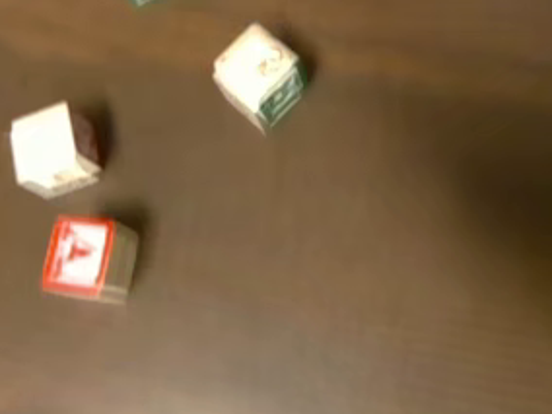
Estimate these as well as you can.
In the robot's view, is the cream cube near (51, 133) wider than 5.2 centimeters? Answer: no
Should the cream cube near (51, 133) go left or right if it is to be horizontally centred in this photo? Answer: right
